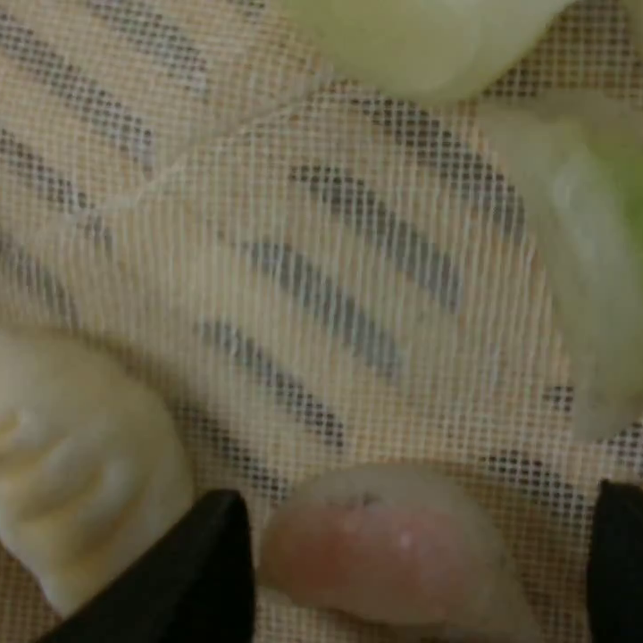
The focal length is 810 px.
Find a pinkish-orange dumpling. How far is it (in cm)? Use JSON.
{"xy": [383, 550], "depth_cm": 11.5}
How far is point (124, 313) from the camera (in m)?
0.127
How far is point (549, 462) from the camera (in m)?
0.120
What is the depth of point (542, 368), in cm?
11.8
